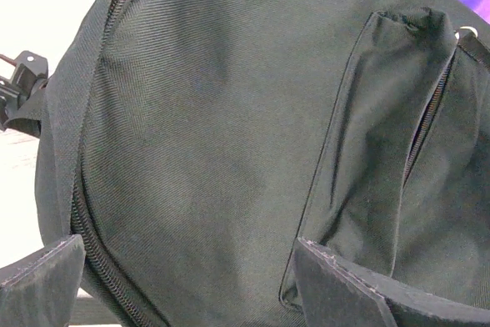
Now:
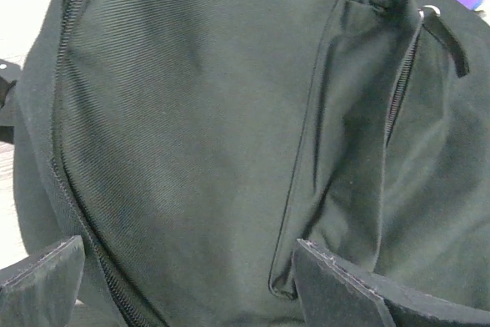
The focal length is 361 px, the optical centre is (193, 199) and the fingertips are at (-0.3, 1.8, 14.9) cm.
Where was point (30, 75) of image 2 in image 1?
[62, 81]
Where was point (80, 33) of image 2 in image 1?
[114, 42]
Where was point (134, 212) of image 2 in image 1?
[148, 216]
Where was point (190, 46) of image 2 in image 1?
[218, 56]
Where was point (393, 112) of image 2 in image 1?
[422, 131]
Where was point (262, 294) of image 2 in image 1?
[272, 304]
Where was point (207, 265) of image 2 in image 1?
[216, 272]
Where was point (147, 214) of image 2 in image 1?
[158, 218]
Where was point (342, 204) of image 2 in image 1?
[358, 221]
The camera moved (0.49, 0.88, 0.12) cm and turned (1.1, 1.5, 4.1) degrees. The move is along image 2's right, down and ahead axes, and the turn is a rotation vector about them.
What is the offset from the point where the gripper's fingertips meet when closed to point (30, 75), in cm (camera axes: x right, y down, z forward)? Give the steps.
Same point in image 1: (62, 81)
Lens distortion: small
Corrected for the turn = (62, 81) rotated by (-1.1, -1.5, -4.1) degrees = (44, 97)
Disparity in y = 97 − 75 = 22 px
Pixels from centre = 97 − 199 = -102 px
Depth = (focal length × move down − pixels from centre × move ahead) ÷ disparity = (361 × 0.88 − (-102) × 0.12) ÷ 22 = (317.68 − (-12.24)) ÷ 22 = 329.92 ÷ 22 = 15.0 cm
Right of the camera = (x − centre x) × depth ÷ focal length = (30 − 193) × 15.0 ÷ 361 = -6.8 cm
Down from the camera = (y − centre y) × depth ÷ focal length = (75 − 199) × 15.0 ÷ 361 = -5.2 cm
From the fingertips = (right, down, depth) − fingertips = (-6.8, -5.2, 15.0) − (-0.3, 1.8, 14.9) = (-6.5, -7.0, 0.1) cm
If I closed now, would that point be between the fingertips? no
